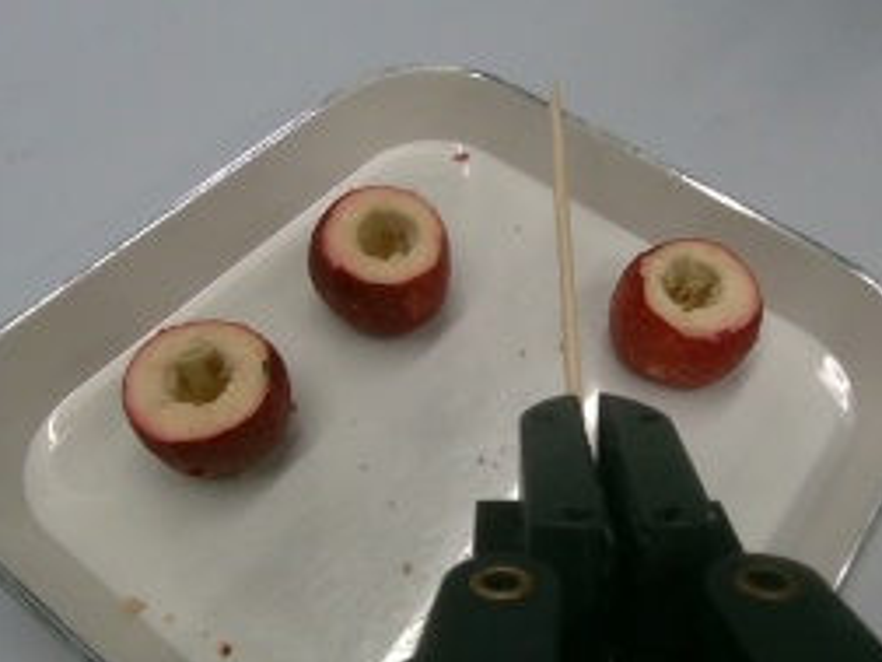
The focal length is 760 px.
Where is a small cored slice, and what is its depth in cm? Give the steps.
Position in the image: (208, 404)
Endpoints: (151, 338), (267, 455)
Apparent span = √((267 − 151)² + (455 − 338)²) = 165 px
Actual span ≈ 3.0 cm
Distance = focal length × actual span / apparent span = 760 × 3.0 / 165 = 13.8 cm
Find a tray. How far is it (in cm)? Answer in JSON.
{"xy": [215, 586], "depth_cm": 13.6}
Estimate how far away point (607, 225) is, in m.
0.187
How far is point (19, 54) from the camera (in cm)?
21.2
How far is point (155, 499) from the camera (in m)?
0.144
